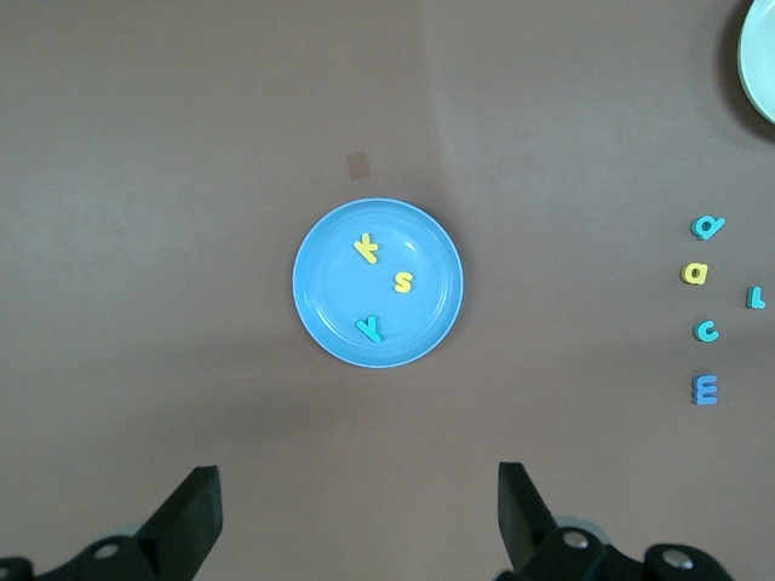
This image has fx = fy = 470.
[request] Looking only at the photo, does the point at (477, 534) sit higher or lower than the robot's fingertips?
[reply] lower
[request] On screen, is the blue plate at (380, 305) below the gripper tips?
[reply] no
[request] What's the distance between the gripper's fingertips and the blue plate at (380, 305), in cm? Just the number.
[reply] 40.3
